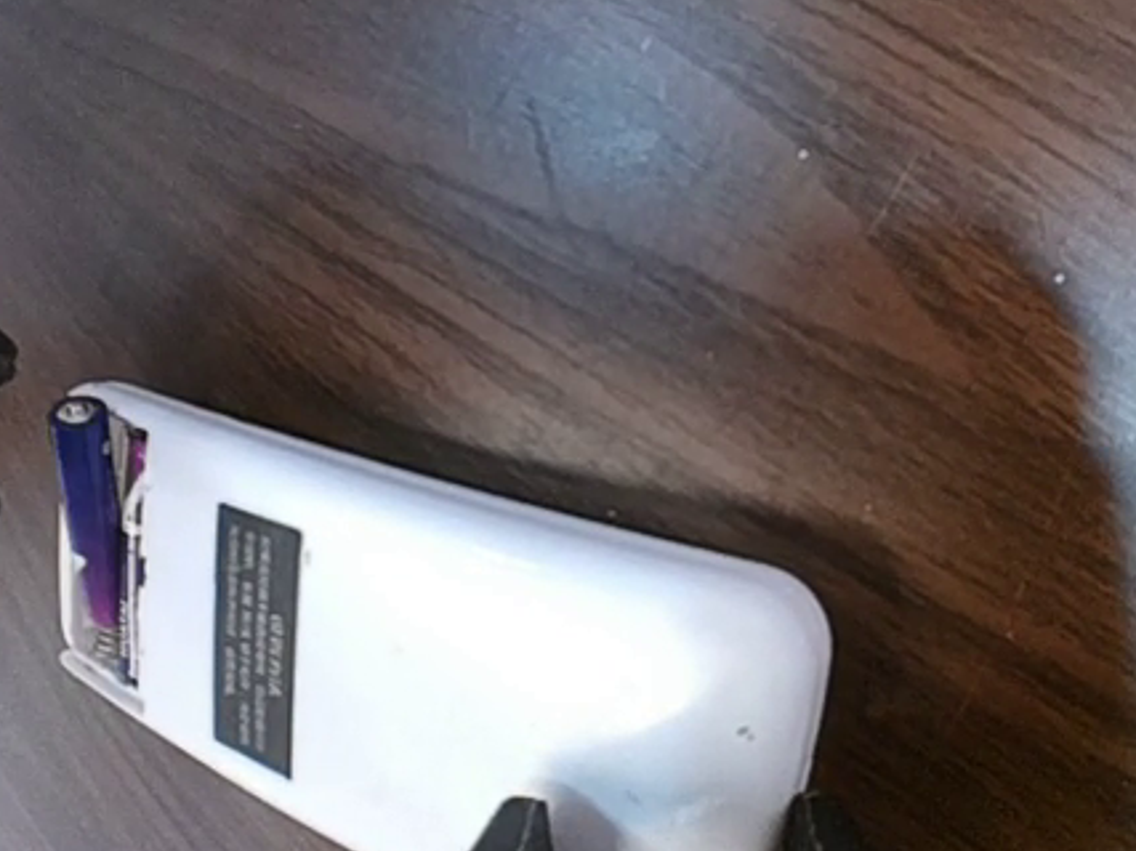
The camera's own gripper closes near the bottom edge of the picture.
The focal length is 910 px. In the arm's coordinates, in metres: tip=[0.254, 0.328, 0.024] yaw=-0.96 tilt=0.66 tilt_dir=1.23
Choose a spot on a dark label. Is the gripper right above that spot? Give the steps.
Dark label: pixel (254, 549)
Going straight down, the gripper lands at: (668, 839)
Error right in the picture ≈ -0.056 m
Error up in the picture ≈ 0.032 m
Picture right, in the arm's axes = (cos(yaw), sin(yaw)) = (cos(-0.96), sin(-0.96)) = (0.574, -0.819)
Picture up, in the arm's axes = (-sin(yaw), cos(yaw)) = (0.819, 0.574)
Move = error right × picture right + error up × picture up = -0.056 × (0.574, -0.819) + 0.032 × (0.819, 0.574) = (-0.006, 0.064) m
New position = tip + move = (0.254, 0.328) + (-0.006, 0.064) = (0.248, 0.392) m
Distance to move = √((-0.006)² + 0.064²) = 0.064 m
Lined up (within 0.02 m)? 0.064 ≥ 0.02, so no
